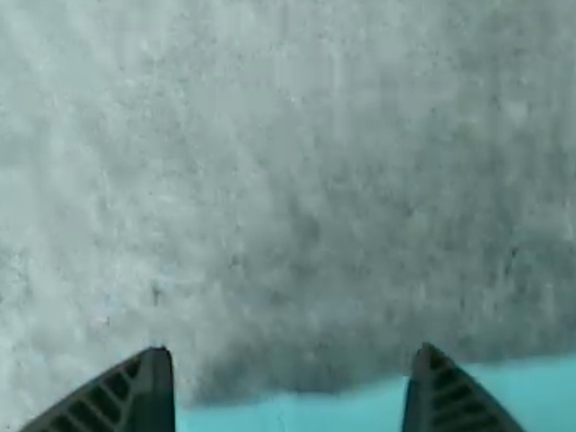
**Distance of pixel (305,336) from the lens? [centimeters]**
17.6

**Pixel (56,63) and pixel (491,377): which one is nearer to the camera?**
pixel (491,377)

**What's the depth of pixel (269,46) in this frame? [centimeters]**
18.5

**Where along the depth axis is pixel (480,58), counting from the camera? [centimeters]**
18.3

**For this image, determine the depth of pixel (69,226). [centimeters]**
18.1

